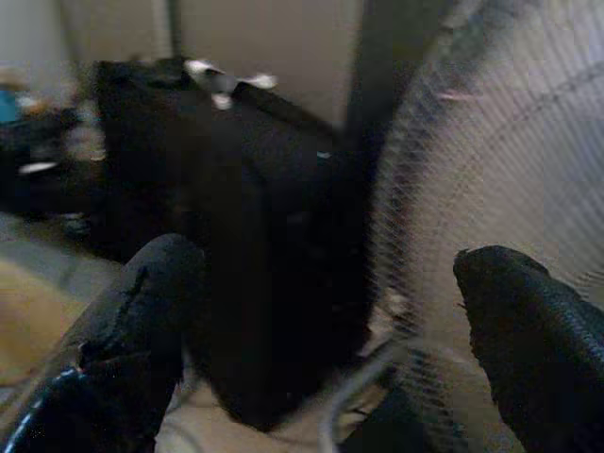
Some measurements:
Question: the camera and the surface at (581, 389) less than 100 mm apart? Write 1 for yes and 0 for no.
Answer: 1

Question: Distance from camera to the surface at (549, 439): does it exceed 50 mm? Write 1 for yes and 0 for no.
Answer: 1

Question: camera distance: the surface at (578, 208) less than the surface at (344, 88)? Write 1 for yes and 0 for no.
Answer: 1

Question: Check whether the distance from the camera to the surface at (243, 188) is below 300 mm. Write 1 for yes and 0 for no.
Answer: 0

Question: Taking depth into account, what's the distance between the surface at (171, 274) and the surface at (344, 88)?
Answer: approximately 632 mm

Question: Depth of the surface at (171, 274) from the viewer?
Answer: approximately 79 mm

